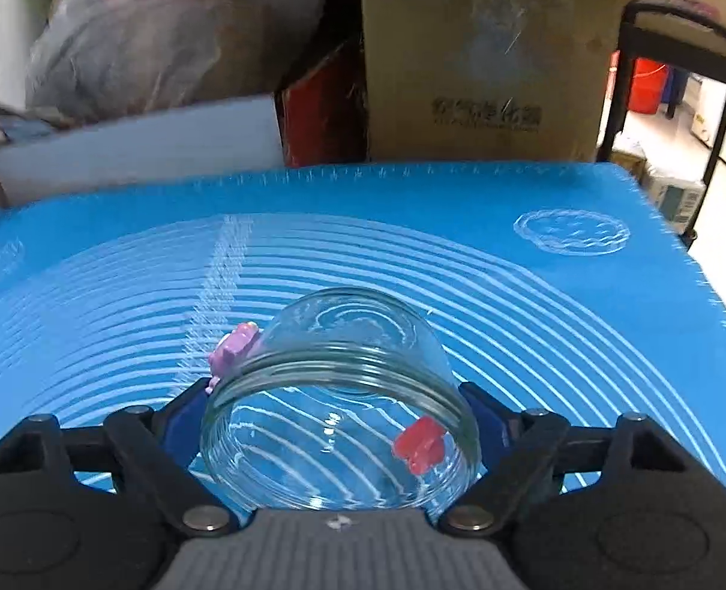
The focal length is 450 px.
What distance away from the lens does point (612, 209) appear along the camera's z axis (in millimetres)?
319

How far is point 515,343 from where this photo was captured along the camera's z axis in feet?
0.762

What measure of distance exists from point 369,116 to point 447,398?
1.192 ft

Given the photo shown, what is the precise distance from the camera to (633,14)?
0.338 meters

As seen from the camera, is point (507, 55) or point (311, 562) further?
point (507, 55)

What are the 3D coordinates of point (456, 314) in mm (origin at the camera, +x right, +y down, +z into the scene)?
(52, 11, 249)

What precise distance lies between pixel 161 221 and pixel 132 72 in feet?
0.528

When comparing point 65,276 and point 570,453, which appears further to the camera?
point 65,276

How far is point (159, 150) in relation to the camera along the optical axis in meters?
0.357

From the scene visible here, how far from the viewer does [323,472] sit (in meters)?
0.157

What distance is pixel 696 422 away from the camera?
18.2 cm

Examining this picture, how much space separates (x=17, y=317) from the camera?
0.851 ft

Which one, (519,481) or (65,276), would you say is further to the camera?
(65,276)

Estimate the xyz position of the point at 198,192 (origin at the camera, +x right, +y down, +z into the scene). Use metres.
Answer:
(-0.141, -0.088, 0.360)

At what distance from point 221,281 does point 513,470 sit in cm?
23.8

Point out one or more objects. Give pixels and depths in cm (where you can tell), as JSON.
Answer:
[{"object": "clear glass cup", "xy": [339, 405]}, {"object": "blue mat", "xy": [579, 321], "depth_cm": 23.9}, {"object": "white box", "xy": [135, 147], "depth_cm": 35.4}]

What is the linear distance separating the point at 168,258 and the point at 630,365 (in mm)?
304

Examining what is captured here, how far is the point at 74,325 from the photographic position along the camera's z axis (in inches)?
10.00
